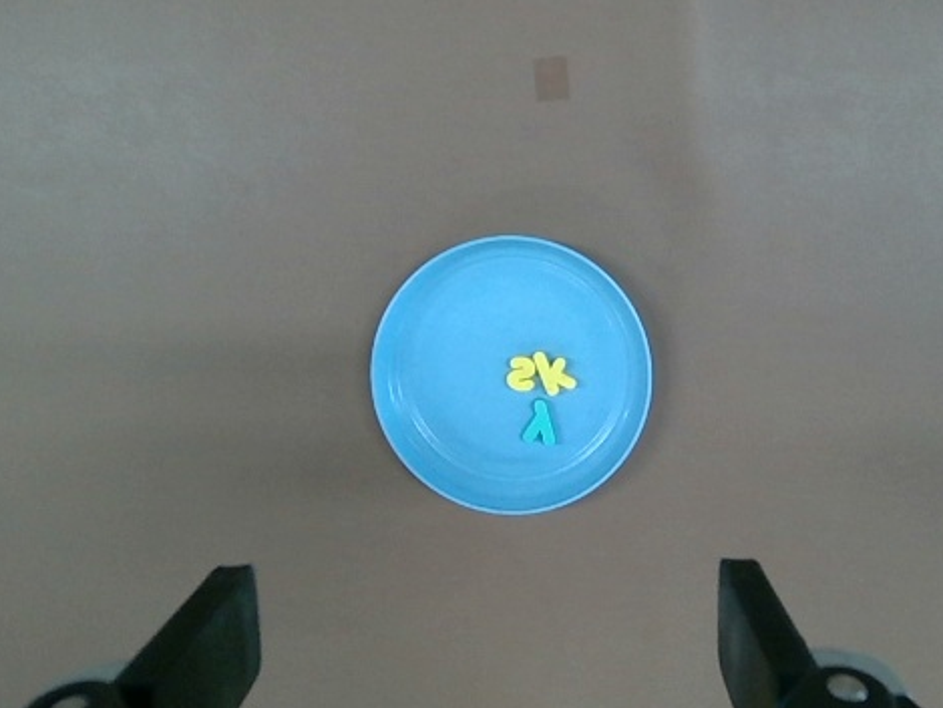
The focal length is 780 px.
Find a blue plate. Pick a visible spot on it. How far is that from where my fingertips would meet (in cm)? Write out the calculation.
Where the fingertips would meet: pixel (492, 577), depth ≈ 16.4 cm
Blue plate: pixel (457, 395), depth ≈ 56.8 cm
Forward = object depth − fingertip depth = 56.8 − 16.4 = 40.4 cm
Right of the fingertips ≈ -5.1 cm
Down from the fingertips ≈ 2.0 cm
Distance = √(forward² + right² + down²) = √(40.4² + (-5.1)² + 2.0²) = 40.8 cm
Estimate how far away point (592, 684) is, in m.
0.59
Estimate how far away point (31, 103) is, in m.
0.57
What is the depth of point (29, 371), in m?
0.59
